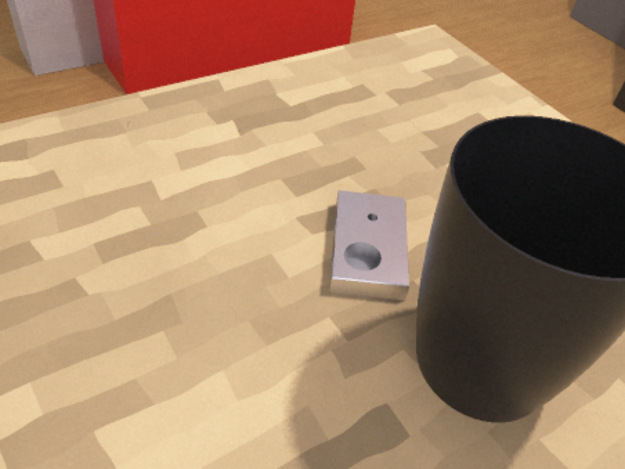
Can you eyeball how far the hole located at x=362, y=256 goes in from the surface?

1.1 cm

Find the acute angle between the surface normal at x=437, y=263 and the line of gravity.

88 degrees

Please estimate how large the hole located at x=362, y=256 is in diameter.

2.0 cm

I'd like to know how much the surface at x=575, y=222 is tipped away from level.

87 degrees

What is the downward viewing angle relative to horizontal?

46 degrees

